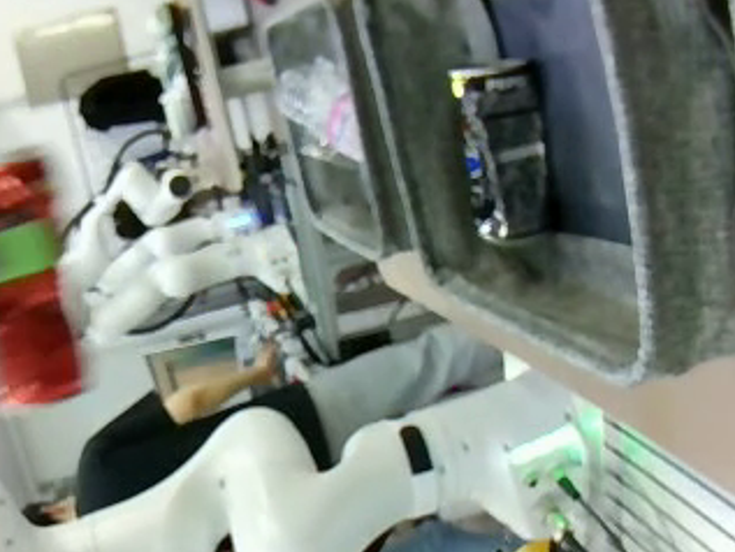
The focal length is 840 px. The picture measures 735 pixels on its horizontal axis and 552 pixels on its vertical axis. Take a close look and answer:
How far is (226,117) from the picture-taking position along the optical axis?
2362mm

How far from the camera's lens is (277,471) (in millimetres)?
838

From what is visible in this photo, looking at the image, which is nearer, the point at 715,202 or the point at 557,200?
the point at 715,202

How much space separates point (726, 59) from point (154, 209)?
221.6cm

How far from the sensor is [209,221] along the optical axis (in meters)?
2.63

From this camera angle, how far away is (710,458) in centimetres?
43.5

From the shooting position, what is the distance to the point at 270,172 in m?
2.52

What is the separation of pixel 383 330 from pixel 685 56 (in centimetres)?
223.8

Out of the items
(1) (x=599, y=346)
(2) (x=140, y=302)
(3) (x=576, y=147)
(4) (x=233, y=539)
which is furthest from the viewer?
(2) (x=140, y=302)

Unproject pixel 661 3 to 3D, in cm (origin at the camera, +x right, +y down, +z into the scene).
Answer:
(12.0, -11.0, 31.7)

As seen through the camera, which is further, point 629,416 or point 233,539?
point 233,539

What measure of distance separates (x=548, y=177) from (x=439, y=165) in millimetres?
87

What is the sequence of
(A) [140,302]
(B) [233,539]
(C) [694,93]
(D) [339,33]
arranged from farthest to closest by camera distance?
(A) [140,302]
(B) [233,539]
(D) [339,33]
(C) [694,93]

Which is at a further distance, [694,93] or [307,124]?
[307,124]

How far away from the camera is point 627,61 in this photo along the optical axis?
1.035 ft

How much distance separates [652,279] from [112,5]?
6.42m

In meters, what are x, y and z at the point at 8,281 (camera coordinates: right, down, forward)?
(-0.157, 0.001, 0.349)

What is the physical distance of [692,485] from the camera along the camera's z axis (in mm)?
712

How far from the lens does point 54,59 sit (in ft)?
19.72

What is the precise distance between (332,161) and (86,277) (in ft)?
5.64

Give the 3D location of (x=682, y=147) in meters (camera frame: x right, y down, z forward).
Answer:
(0.130, -0.054, 0.330)

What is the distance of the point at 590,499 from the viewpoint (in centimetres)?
88.9

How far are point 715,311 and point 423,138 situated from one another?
0.29 meters
